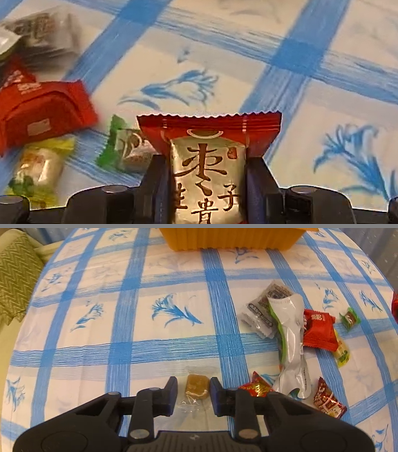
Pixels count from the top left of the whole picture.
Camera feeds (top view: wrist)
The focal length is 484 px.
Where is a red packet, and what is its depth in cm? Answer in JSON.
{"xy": [41, 114], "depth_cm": 25.5}
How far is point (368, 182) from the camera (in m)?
0.228
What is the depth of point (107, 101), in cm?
28.6
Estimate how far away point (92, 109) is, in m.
0.267
